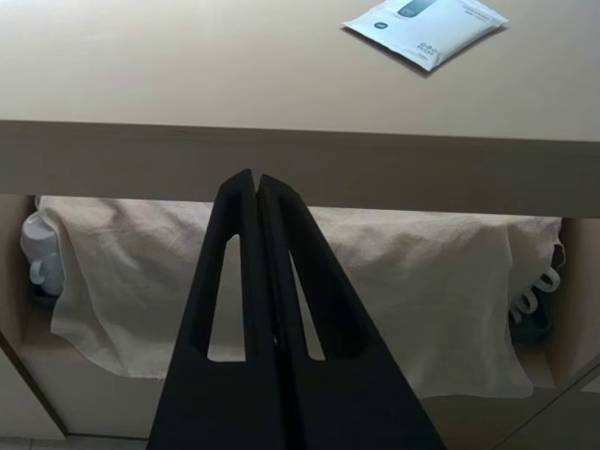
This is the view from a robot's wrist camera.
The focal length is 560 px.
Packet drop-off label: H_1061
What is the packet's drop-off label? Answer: The packet's drop-off label is H_1061.
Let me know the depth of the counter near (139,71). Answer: Maybe 47.0 centimetres.
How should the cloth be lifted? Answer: Pinch an edge and lift it slowly so it doesn't snag the items beneath it.
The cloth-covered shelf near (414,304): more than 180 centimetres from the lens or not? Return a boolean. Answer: False
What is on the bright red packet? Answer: The packet is white rather than red, and it has a dark printed panel and small text.
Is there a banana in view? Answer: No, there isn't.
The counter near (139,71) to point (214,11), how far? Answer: Looks like 11.6 centimetres.
